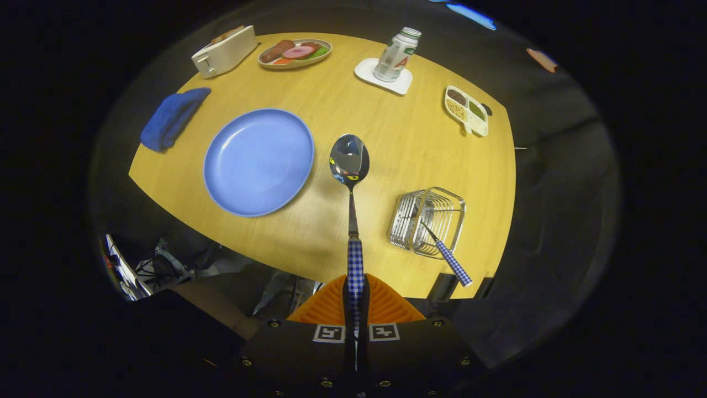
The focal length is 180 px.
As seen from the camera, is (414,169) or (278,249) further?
(414,169)

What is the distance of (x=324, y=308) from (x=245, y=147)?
30.8 centimetres

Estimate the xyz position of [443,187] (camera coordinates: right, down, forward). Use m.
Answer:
(0.170, -0.043, 0.332)

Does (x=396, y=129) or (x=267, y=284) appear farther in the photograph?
(x=267, y=284)

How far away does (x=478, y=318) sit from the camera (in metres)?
0.394

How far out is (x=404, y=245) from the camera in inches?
11.04

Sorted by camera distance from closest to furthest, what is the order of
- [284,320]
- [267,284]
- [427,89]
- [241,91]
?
[284,320], [241,91], [427,89], [267,284]

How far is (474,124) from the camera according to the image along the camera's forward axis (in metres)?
0.353

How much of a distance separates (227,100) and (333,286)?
0.464 metres

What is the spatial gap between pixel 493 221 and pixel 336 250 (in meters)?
0.375

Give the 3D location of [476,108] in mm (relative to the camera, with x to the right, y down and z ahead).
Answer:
(342, -325, 363)

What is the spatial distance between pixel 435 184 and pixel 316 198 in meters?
0.226

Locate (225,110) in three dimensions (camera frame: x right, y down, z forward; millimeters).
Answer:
(-290, -240, 258)

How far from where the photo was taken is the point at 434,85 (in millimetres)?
363

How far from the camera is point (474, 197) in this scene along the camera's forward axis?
0.346 meters

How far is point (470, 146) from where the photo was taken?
1.178ft

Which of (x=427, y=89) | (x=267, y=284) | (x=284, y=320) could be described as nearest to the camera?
(x=284, y=320)

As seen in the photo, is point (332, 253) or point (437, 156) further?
point (437, 156)

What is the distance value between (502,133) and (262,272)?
1041 mm

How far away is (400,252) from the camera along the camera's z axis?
306 millimetres

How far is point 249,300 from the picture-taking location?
0.375m

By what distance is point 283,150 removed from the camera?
0.274 metres

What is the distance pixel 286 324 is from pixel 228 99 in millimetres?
477
